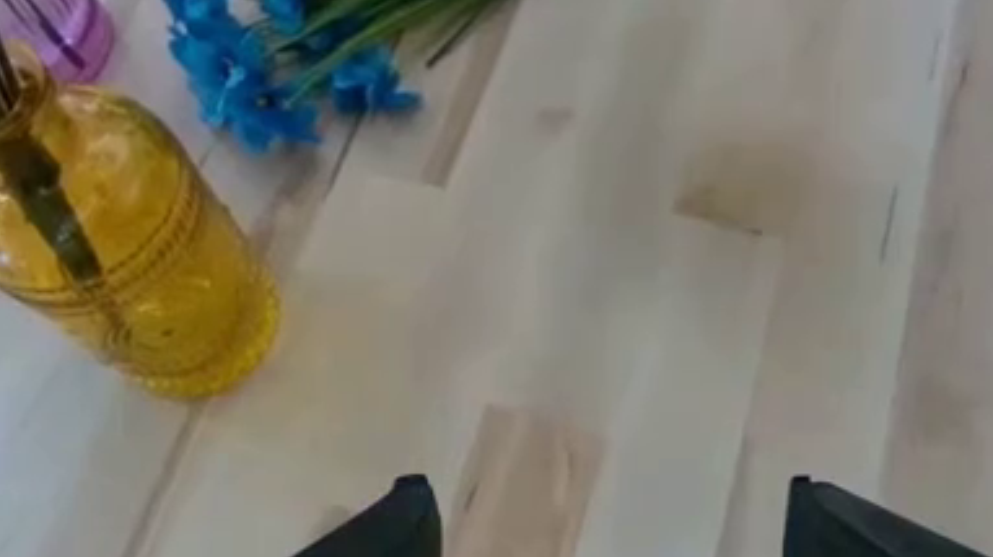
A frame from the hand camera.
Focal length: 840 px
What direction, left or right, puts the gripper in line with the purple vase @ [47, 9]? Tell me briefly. Should be left.
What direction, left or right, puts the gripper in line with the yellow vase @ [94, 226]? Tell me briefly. Should be left.
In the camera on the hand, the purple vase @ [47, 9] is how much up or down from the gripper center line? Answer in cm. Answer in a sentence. Moving 7.7 cm up aligns it.
